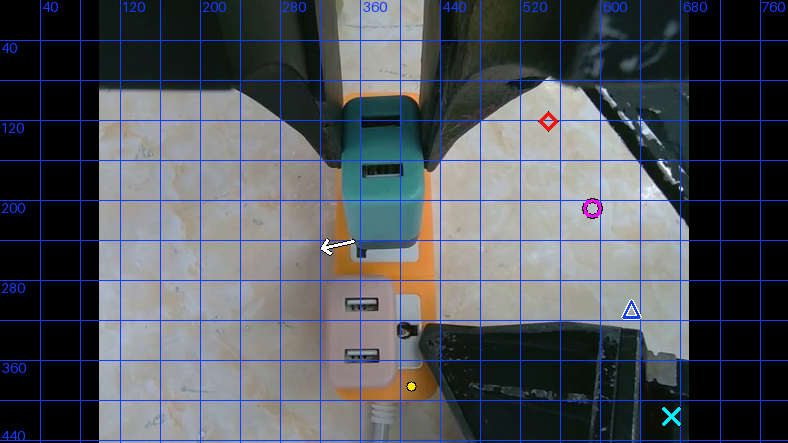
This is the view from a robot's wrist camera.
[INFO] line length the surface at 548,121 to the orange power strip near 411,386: 18.0cm
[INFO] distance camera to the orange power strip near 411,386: 18.0cm
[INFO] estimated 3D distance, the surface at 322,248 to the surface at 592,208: 16.0cm
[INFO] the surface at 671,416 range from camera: 11.8cm
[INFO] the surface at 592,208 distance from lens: 24.1cm
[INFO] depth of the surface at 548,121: 25.5cm
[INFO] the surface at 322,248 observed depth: 22.6cm
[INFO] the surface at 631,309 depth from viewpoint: 22.6cm
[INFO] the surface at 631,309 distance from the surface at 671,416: 11.9cm
